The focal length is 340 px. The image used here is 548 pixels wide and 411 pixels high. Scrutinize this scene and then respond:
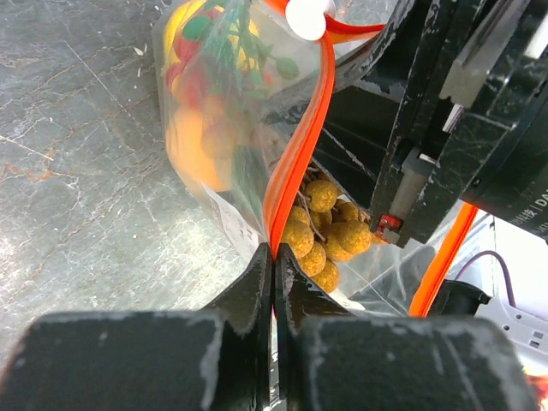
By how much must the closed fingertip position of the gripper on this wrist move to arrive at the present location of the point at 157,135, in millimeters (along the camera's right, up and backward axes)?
(-110, 83, -158)

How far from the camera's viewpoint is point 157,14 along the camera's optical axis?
291mm

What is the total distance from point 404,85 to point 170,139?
0.757 feet

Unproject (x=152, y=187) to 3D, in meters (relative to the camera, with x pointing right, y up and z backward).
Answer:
(-0.119, 0.016, -0.313)

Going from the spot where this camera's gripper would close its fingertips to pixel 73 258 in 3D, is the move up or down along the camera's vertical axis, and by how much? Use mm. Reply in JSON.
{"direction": "down", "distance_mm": 27}

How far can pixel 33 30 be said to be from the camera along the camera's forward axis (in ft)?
0.812

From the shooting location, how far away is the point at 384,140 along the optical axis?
135 mm

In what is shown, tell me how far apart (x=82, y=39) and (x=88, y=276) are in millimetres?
199

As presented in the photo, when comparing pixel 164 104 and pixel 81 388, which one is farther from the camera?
pixel 164 104

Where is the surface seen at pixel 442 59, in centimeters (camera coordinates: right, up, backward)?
(4.1, 3.7, -8.4)

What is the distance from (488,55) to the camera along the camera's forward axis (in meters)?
0.072

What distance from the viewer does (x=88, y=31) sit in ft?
0.872

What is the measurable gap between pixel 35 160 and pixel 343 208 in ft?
0.792

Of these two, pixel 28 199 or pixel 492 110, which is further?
pixel 28 199

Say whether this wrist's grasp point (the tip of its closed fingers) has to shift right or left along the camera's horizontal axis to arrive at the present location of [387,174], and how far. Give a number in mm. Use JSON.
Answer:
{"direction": "right", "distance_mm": 40}

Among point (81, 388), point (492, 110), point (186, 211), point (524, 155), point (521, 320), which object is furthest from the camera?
point (521, 320)

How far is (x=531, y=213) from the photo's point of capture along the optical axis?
0.340ft

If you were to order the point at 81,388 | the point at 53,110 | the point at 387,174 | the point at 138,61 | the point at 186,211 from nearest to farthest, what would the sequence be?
1. the point at 81,388
2. the point at 387,174
3. the point at 53,110
4. the point at 138,61
5. the point at 186,211

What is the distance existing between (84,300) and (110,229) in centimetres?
6.7

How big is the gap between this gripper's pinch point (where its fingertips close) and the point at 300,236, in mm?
41

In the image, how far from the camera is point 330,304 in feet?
0.268

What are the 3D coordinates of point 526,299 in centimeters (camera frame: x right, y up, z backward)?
(50.2, -19.2, -67.2)

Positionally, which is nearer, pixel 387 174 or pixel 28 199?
pixel 387 174

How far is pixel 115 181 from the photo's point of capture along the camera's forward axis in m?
0.294

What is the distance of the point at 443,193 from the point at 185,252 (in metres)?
0.284

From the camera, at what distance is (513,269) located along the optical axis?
68.0cm

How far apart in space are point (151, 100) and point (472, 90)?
0.928 feet
